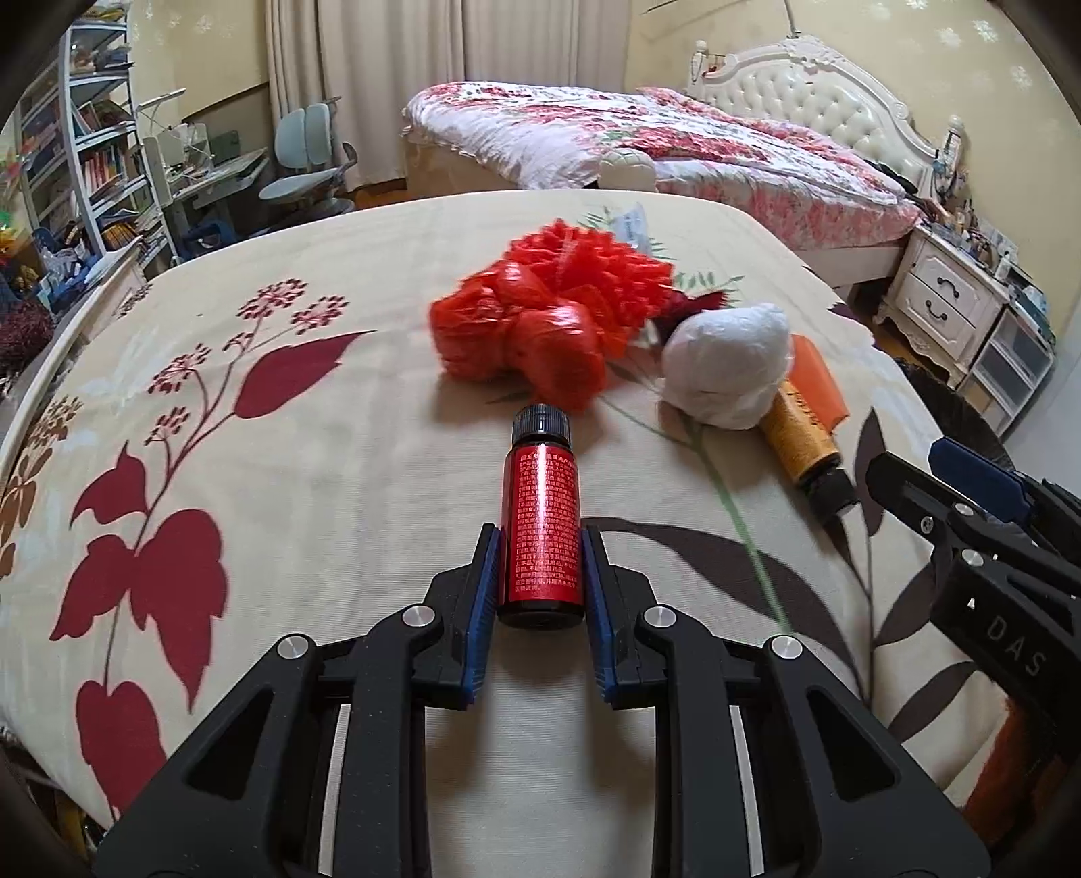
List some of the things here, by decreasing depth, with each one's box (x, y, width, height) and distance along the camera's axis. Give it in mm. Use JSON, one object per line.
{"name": "blue office chair", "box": [259, 103, 98, 119], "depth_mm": 1582}
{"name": "bed", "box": [403, 36, 532, 258], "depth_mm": 1319}
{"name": "red plastic bag", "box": [429, 220, 243, 191], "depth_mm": 155}
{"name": "white plastic bag", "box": [662, 303, 131, 127], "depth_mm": 135}

